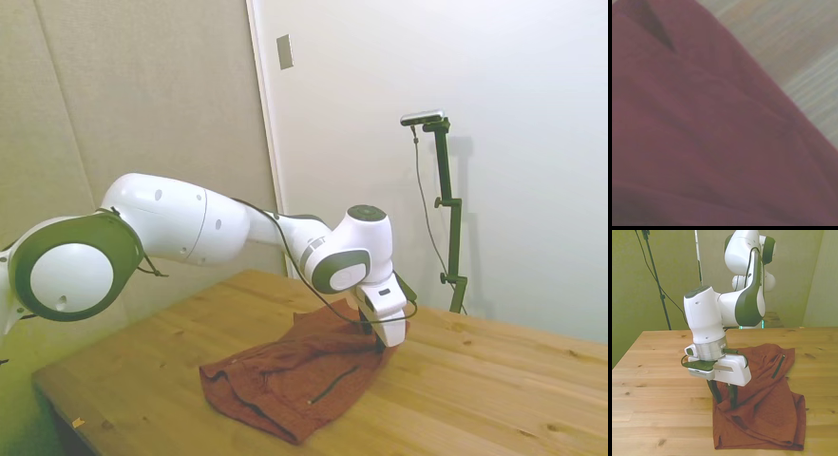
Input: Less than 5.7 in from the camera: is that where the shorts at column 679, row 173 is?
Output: nope
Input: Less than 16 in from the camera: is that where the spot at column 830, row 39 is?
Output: yep
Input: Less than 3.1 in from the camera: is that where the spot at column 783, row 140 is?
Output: nope
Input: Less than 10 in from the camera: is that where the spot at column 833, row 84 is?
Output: yep
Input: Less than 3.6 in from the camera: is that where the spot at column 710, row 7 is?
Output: nope
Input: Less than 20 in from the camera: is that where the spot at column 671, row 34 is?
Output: yep
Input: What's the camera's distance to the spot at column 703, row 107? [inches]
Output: 7.3 in
